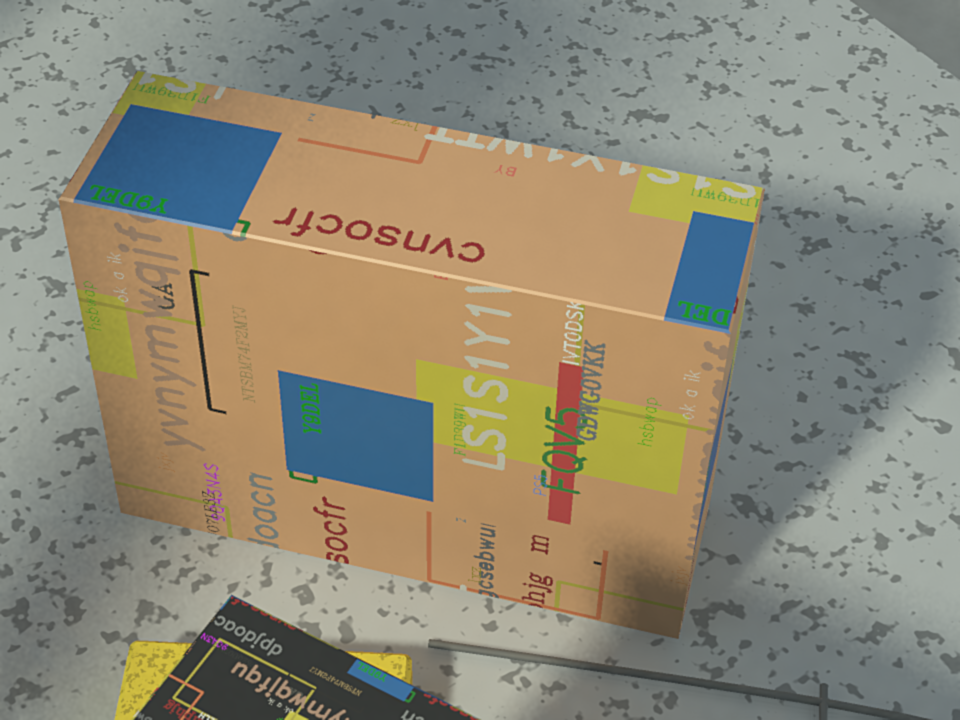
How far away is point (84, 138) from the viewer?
0.876 metres

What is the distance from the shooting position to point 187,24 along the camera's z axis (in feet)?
3.067

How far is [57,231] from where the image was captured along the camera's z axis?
83.4 centimetres

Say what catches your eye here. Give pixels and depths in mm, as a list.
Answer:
- box [411,344]: 615 mm

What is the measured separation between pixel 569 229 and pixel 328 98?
0.324m

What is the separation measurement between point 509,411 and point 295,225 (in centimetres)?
9.4

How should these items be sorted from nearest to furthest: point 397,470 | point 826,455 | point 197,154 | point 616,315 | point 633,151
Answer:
point 616,315
point 197,154
point 397,470
point 826,455
point 633,151

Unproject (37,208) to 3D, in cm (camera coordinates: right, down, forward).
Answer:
(-19.7, -6.8, 84.4)

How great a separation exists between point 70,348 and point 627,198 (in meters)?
0.284

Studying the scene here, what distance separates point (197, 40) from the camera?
36.47 inches

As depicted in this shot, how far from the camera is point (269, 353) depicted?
2.088 ft

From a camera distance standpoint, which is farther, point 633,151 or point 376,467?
point 633,151

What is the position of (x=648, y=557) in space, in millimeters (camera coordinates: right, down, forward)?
(59, 69, 664)

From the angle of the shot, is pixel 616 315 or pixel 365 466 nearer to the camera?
pixel 616 315

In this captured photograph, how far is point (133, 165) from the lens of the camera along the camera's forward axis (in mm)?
618

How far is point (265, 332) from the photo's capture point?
2.064 ft

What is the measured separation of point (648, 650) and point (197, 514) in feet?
0.581

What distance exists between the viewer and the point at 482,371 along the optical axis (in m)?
0.615
